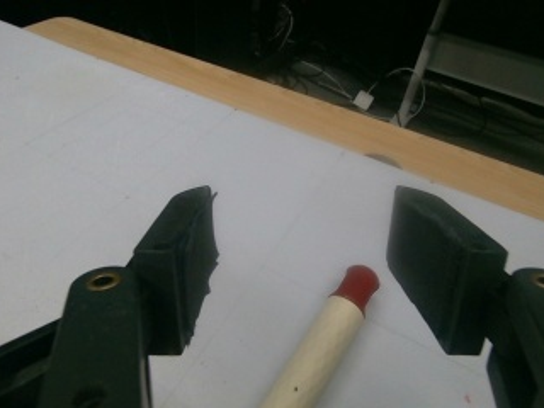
Is point <539, 34> in front of point <123, 169>, as seen from the camera? Yes or no?

No.

Give me the direct distance from point <123, 169> to point <422, 167>. Roughly is fine. Use a full sentence.

Point <422, 167> lies at a distance from point <123, 169> of about 0.27 m.

is point <225, 206> behind point <155, 141> depth-wise
Yes or no?

No.

How much distance separates the camera from point <82, 131>? Roughly is fine. Use a full sentence.

Point <82, 131> is at a depth of 0.34 m.

